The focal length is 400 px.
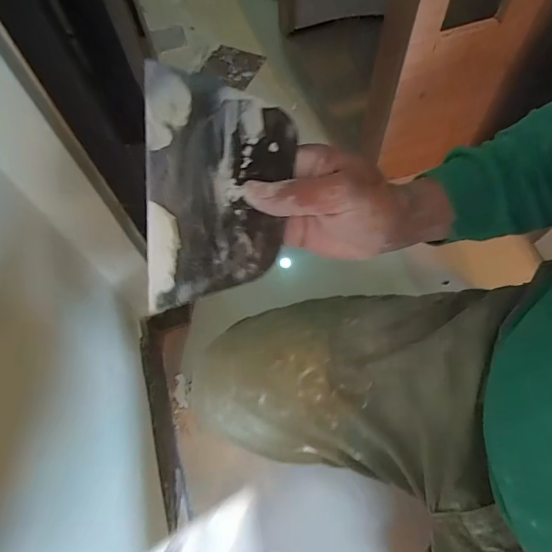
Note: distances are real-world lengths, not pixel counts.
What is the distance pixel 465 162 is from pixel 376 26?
1.014 metres

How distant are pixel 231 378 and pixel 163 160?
26.8 centimetres

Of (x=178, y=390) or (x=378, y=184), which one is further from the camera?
(x=178, y=390)

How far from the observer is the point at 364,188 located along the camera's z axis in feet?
0.890

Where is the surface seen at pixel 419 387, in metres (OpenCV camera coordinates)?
(0.132, 0.103, 0.371)

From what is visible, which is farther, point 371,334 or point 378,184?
point 371,334

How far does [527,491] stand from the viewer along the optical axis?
0.884ft

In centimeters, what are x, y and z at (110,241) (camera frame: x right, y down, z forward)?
(-20.9, -4.4, 50.9)

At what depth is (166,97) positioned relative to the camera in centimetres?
22.0

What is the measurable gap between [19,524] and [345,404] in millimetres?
342

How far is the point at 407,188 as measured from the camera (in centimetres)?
30.0

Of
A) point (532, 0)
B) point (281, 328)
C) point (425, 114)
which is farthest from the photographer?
point (425, 114)

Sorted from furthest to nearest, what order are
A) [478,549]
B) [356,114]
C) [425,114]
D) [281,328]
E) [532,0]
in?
1. [356,114]
2. [425,114]
3. [532,0]
4. [281,328]
5. [478,549]

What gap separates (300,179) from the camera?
0.267m

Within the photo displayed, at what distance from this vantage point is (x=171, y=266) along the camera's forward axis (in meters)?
0.267

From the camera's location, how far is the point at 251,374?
0.426m

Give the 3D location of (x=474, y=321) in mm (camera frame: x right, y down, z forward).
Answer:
(187, 43, 377)

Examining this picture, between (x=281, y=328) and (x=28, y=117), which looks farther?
(x=281, y=328)

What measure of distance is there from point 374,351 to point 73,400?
34.4 cm

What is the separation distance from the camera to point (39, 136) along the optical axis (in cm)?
36.3

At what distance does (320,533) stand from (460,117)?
778 millimetres

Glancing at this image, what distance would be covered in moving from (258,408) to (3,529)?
0.882 ft

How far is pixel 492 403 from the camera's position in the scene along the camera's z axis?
0.325 m
